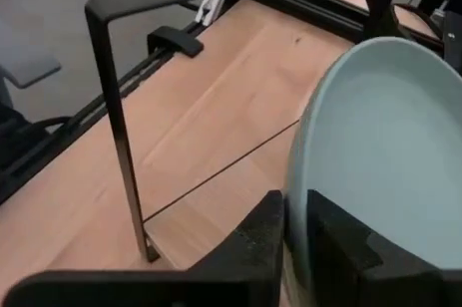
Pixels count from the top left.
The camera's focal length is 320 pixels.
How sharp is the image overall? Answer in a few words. Slightly soft and blurry
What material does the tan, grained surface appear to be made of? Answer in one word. Wood
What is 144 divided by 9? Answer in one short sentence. 144 divided by 9 is 16.
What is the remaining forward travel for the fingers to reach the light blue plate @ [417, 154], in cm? 6.1 cm
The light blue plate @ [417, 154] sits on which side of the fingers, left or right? right
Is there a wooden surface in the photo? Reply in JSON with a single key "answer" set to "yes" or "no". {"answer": "yes"}
